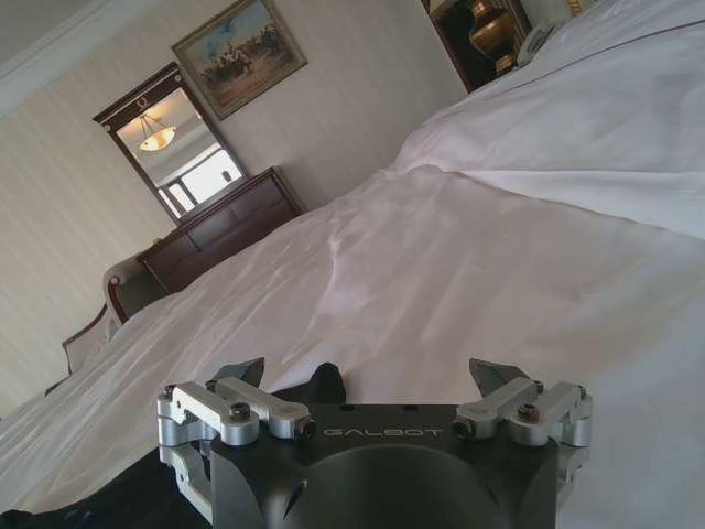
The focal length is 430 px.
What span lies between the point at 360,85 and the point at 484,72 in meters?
0.895

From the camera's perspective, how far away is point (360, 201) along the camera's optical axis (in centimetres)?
109.5

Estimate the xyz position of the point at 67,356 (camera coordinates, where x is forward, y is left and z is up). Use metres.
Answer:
(3.508, 2.300, -0.726)

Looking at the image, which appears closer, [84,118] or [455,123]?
[455,123]

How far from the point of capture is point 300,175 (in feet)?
11.067

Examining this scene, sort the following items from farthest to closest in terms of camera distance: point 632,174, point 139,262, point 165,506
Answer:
point 139,262 → point 165,506 → point 632,174

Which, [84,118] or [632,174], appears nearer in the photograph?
[632,174]

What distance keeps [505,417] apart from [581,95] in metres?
0.412

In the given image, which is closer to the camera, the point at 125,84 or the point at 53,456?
the point at 53,456

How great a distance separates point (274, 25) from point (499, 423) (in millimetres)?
3524

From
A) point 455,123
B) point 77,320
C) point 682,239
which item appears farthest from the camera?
point 77,320

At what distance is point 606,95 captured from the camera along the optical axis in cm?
38.1

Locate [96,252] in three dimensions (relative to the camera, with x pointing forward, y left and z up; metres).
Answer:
(3.404, 2.000, 0.120)

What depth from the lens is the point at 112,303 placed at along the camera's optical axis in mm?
2765

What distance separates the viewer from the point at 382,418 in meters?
0.129

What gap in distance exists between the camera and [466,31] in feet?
9.722

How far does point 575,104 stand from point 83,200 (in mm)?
3685

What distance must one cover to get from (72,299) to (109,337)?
0.900 meters

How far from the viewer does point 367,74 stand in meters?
3.224

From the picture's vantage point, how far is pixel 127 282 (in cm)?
283.6

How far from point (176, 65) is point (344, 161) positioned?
1.392 m

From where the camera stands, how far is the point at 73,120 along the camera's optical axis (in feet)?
10.383

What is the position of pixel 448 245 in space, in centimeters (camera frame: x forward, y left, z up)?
(40.0, -9.3, 2.1)
